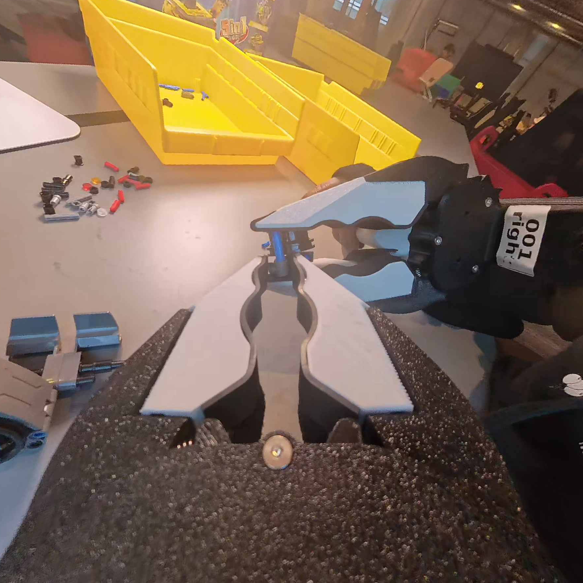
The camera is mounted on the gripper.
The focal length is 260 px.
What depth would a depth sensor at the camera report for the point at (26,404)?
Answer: approx. 12.0cm
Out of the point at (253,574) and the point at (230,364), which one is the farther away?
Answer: the point at (230,364)
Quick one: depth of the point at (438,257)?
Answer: approx. 17.0cm
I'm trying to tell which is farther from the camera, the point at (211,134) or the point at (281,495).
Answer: the point at (211,134)
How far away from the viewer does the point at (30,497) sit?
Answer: approx. 12.5cm
